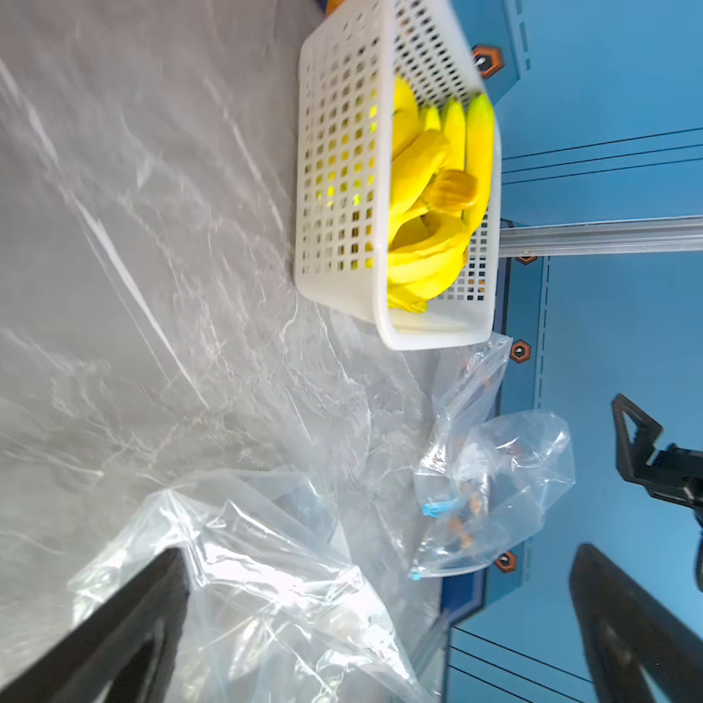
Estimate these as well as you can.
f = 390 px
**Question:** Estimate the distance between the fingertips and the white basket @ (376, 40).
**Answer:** 28.4 cm

